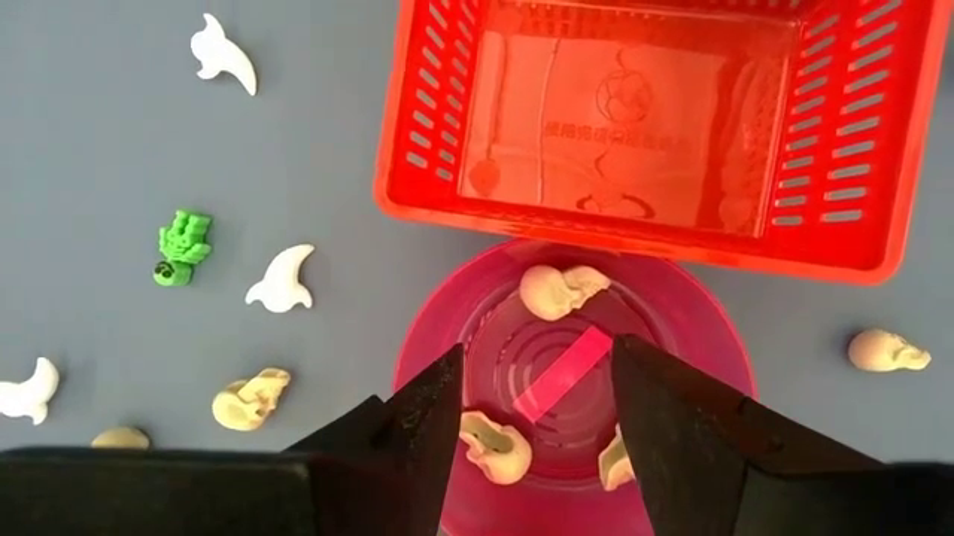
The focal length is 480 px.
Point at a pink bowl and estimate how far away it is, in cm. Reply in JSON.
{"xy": [433, 322], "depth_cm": 17.3}
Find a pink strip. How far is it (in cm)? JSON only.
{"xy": [567, 371], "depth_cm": 19.9}
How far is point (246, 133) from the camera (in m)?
0.216
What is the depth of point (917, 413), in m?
0.185
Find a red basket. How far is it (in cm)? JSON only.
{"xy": [410, 134], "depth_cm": 16.5}
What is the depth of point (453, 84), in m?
0.184
